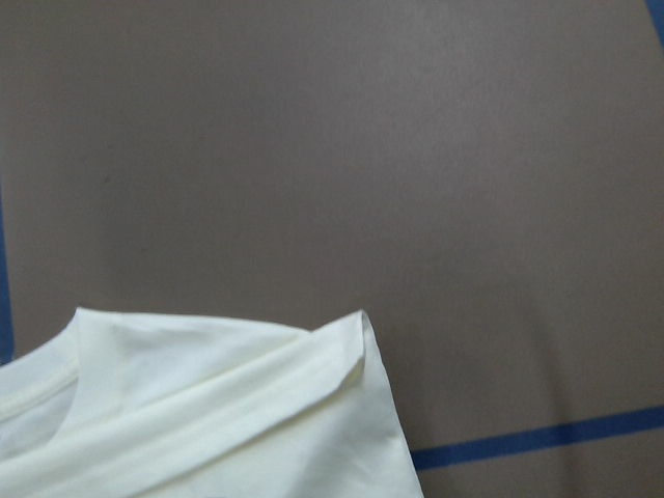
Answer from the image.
I'd like the distance from the camera to the spot at pixel x=628, y=364.
Answer:
23.3 cm.
At what distance from the camera does the spot at pixel x=213, y=201 appear?
Answer:
27.6 cm.
the depth at the spot at pixel x=92, y=261?
Answer:
28.0 cm.
Determine whether the spot at pixel x=192, y=112 or the spot at pixel x=400, y=377 is closer to the camera.
Answer:
The spot at pixel x=400, y=377.
Is it more than 10 cm from the camera to the spot at pixel x=304, y=387? Return a boolean.
Answer:
True
In this picture, how far from the camera is the spot at pixel x=195, y=370?
Answer:
25.8 cm.
Taking depth into account, what's the distance between the spot at pixel x=628, y=364 and the spot at pixel x=92, y=261?
Answer:
29.2 cm.
